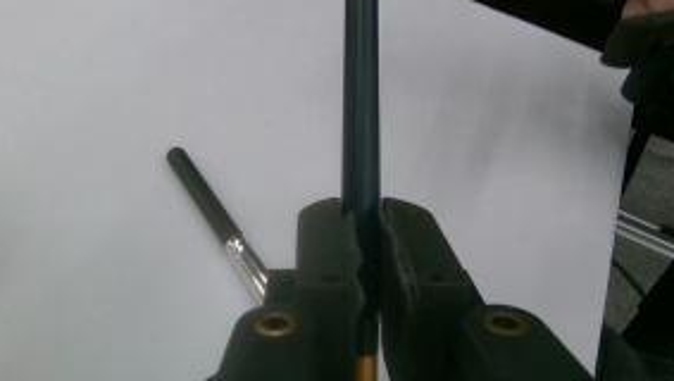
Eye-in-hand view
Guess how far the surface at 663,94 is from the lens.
13.3 inches
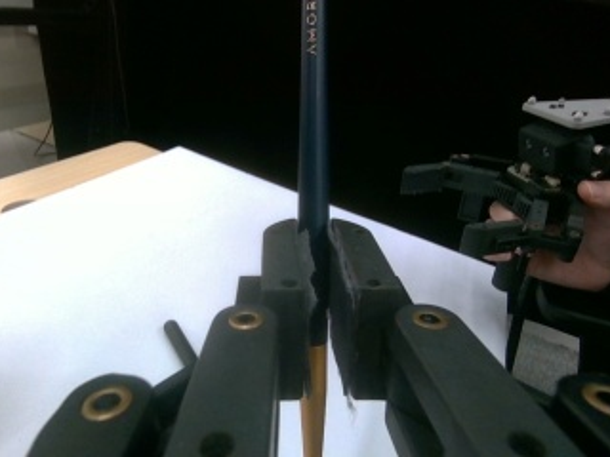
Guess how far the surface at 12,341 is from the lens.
10.9 inches
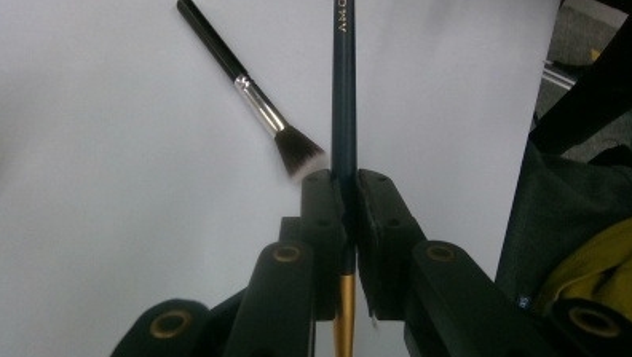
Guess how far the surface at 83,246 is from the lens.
7.0 inches
